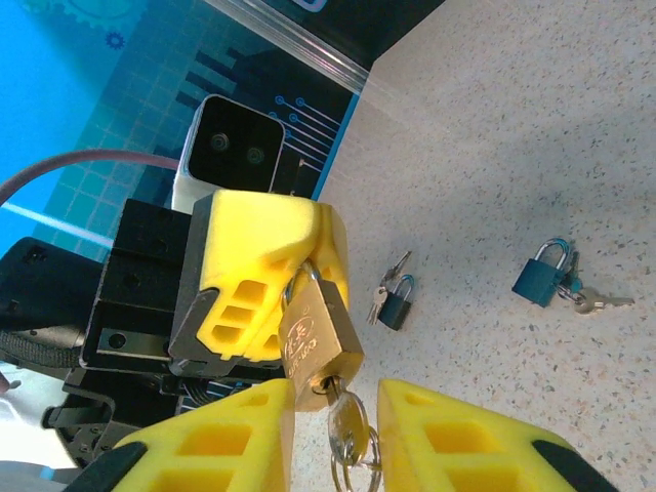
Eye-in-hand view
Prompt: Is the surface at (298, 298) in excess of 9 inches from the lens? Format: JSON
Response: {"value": false}

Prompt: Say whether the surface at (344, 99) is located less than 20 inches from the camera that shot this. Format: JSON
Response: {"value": false}

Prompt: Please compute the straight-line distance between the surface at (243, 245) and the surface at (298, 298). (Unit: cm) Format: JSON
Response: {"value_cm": 2.3}

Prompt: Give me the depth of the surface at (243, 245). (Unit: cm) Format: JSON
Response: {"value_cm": 11.6}

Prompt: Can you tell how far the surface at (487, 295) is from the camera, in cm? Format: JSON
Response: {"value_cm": 28.7}

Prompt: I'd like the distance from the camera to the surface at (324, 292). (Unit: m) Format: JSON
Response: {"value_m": 0.103}

